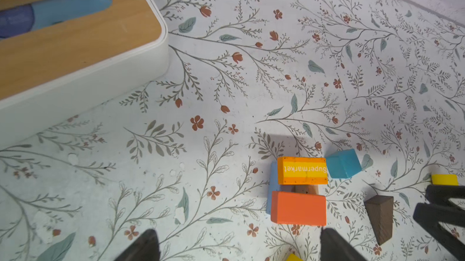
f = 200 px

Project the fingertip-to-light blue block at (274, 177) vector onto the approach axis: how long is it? ~128 millimetres.
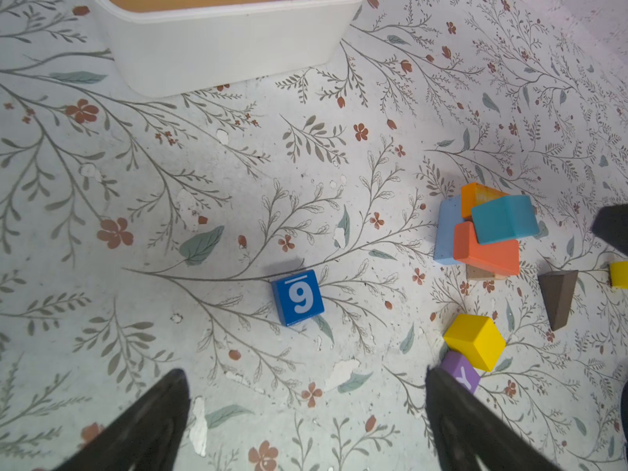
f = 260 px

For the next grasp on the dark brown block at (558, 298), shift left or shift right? Right.
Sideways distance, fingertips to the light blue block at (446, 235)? 132 millimetres to the right.
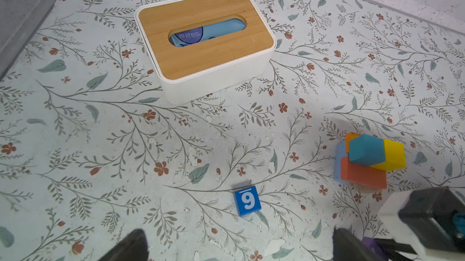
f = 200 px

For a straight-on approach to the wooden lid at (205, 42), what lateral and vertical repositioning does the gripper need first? 48 millimetres to the left, then 64 millimetres up.
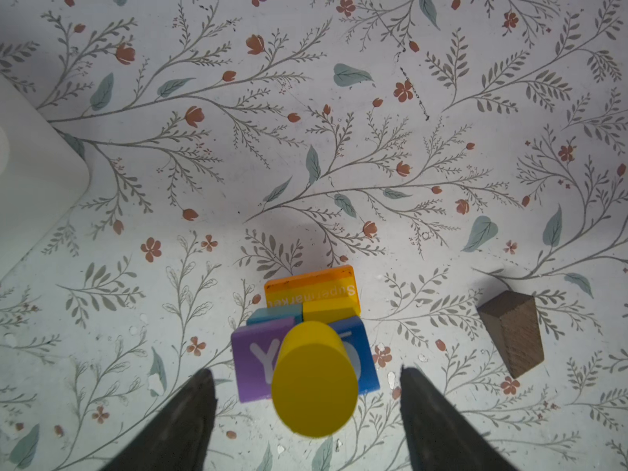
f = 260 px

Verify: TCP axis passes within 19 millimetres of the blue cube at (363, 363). No.
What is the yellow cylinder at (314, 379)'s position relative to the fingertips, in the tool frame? 2 millimetres to the right, then 6 millimetres up, then 2 millimetres back.
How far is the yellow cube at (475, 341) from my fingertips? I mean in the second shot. ~186 millimetres.
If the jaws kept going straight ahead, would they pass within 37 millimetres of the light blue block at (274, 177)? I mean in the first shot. No.
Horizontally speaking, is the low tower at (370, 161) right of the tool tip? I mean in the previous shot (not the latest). Yes.
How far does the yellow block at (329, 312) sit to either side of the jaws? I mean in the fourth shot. 11 millimetres to the right.
